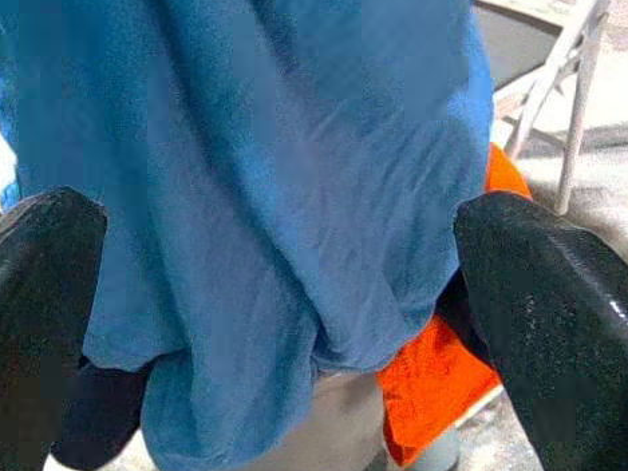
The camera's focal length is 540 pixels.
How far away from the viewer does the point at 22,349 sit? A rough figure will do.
7 cm
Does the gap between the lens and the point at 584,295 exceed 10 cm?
no
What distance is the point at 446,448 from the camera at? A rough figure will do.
77 cm
